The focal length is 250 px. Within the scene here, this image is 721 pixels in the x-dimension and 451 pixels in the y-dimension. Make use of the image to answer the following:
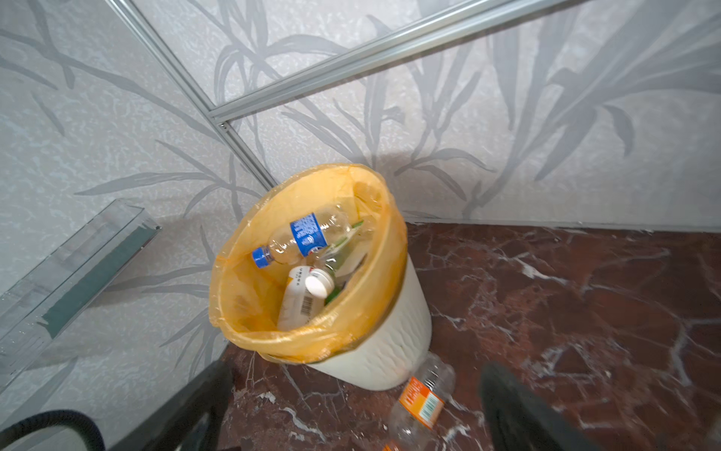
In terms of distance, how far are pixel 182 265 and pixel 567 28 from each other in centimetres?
86.8

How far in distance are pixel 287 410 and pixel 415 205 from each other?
1.703ft

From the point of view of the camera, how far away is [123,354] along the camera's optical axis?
58.8 cm

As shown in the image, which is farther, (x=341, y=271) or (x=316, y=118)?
(x=316, y=118)

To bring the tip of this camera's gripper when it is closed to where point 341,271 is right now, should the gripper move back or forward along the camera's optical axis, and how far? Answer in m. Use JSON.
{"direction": "forward", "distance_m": 0.274}

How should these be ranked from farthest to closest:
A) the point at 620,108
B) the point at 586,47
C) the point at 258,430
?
the point at 258,430, the point at 620,108, the point at 586,47

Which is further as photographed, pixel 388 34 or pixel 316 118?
pixel 316 118

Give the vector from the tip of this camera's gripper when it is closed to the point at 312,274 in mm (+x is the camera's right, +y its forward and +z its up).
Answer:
(-56, 264, -13)

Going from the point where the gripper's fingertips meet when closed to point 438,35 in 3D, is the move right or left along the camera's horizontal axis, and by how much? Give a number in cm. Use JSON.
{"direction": "right", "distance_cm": 11.6}

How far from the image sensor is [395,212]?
0.29 meters

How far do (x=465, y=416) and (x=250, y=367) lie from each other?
1.584ft

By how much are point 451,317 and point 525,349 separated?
11.9 centimetres

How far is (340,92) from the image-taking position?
509mm

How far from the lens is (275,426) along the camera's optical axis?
19.91 inches

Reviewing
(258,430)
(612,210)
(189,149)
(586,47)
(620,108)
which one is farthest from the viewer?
(189,149)

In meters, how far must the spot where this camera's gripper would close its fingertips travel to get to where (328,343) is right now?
0.18

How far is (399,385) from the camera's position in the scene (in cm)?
44.9

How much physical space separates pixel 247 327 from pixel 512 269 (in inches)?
18.55

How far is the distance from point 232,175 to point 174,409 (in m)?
0.79

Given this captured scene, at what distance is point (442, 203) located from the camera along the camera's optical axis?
2.022ft

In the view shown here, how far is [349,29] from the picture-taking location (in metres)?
0.41

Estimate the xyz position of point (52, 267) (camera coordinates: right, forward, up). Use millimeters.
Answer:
(-583, 490, -73)

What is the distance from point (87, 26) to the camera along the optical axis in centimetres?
51.2

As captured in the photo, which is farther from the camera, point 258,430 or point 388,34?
point 258,430

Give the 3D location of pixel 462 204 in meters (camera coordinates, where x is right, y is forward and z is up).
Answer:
(0.258, 0.591, 0.049)

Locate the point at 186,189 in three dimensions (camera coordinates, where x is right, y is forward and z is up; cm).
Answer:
(-43.8, 67.2, 9.3)

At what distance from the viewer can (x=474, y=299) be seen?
18.98 inches
